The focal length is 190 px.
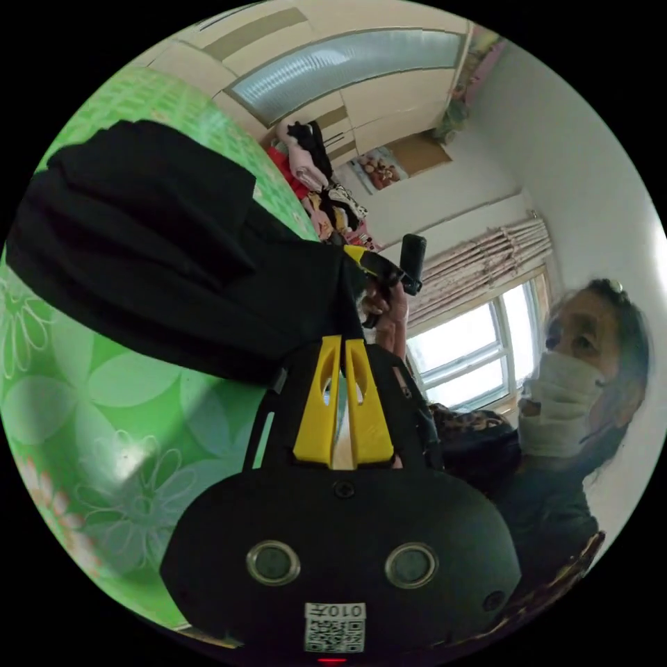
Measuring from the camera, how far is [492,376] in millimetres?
2225

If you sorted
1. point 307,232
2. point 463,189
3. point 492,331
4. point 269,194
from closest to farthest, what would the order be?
point 269,194 → point 307,232 → point 463,189 → point 492,331

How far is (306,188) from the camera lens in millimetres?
1168

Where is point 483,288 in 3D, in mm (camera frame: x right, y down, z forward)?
(1442, -498, 1538)

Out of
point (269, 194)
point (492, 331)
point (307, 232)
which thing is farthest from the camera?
point (492, 331)

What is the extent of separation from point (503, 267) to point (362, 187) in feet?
5.341

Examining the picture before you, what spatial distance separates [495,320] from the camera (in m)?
1.965

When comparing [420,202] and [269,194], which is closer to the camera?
[269,194]

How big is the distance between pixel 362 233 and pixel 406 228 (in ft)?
1.529

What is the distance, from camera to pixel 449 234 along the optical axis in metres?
1.556

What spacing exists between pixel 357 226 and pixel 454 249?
96.8cm

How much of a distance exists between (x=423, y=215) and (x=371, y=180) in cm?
64.7

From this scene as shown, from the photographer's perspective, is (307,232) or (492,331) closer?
(307,232)

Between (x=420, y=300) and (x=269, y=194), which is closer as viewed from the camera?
(x=269, y=194)

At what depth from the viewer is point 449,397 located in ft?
8.076

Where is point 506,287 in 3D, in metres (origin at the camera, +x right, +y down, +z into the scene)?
(1.759, -0.543, 1.507)

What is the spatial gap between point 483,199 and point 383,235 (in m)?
1.227

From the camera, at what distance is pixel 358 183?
1640mm

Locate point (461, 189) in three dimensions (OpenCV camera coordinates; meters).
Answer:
(1.318, -1.578, 1.409)

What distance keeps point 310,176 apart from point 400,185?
3.845 feet

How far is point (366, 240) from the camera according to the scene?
1827 millimetres

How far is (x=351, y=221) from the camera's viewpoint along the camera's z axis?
1.525m

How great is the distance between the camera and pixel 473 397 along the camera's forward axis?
7.919 feet
